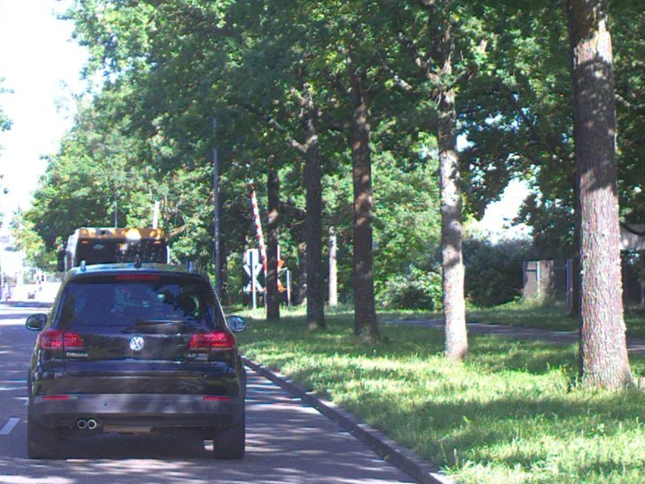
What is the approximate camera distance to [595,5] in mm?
25890

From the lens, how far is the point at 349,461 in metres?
21.5

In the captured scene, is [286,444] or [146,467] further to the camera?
[286,444]

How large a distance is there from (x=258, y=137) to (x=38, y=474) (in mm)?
50267

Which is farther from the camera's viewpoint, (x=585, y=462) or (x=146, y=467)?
(x=146, y=467)

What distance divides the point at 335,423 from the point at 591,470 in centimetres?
1032

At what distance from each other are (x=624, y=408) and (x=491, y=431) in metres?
3.22

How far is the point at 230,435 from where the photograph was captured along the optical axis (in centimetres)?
2099

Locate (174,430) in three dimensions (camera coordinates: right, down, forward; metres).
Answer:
(-1.19, 1.50, 20.35)

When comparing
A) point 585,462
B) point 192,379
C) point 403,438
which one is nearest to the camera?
point 585,462

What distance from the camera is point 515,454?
19119 millimetres

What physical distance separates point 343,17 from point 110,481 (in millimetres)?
20677

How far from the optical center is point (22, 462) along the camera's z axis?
20812mm

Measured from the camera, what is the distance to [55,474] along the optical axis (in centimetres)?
1984

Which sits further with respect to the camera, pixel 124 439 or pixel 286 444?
pixel 286 444

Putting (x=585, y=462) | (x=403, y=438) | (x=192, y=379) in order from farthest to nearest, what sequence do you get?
(x=403, y=438)
(x=192, y=379)
(x=585, y=462)

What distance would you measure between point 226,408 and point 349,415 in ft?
26.8

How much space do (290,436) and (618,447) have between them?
21.5ft

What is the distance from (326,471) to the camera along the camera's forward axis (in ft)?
66.4

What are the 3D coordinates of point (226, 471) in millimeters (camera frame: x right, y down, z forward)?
(-768, 1814, 20221)

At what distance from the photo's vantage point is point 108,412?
20122 millimetres

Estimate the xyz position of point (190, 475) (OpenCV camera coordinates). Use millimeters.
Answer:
(-1033, 1817, 19836)

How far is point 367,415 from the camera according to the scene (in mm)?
26821
